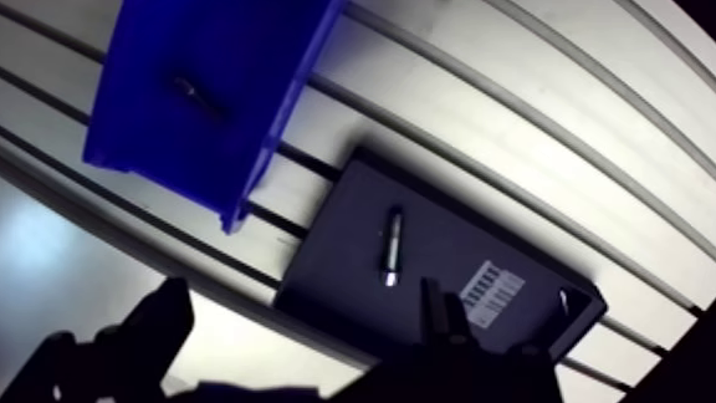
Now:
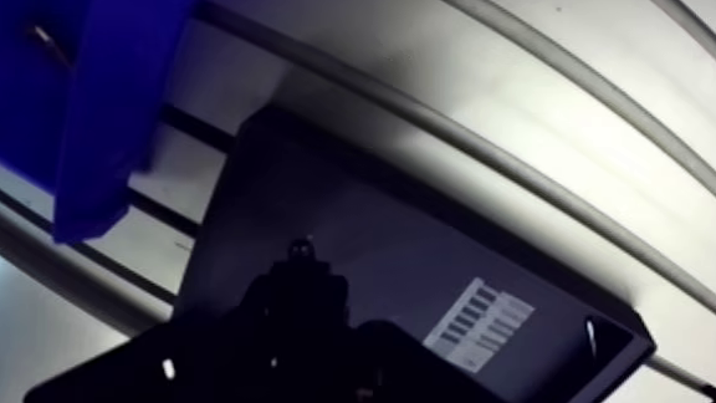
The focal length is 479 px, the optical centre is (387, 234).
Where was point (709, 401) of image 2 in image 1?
[658, 358]
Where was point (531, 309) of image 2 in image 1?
[523, 281]
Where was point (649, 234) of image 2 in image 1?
[602, 232]
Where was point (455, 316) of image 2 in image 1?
[472, 287]
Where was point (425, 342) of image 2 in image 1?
hidden
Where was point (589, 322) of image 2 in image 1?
[562, 291]
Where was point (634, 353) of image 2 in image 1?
[593, 312]
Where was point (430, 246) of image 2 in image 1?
[458, 239]
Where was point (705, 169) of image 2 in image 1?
[641, 188]
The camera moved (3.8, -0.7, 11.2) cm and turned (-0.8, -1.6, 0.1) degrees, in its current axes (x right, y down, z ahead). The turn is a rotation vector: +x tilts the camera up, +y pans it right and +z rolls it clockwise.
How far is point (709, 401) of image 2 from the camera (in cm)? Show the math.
Same point in image 1: (658, 358)
Lens distortion: too large to triangulate
Depth: about 26.0 cm
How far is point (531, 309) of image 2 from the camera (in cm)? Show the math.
Same point in image 1: (523, 281)
Lens distortion: small
Without the rotation = (523, 281) rotated by (0.8, 1.6, -0.1) degrees = (537, 274)
Parallax in y = 274 - 309 = -35 px
Pixels from centre = 274 - 234 = 40 px
Depth = (focal length * move down - pixels from centre * move ahead) / parallax = (479 * (-0.7) - 40 * 11.2) / (-35) = (-335.3 - 448) / (-35) = -783.3 / (-35) = 22.4 cm
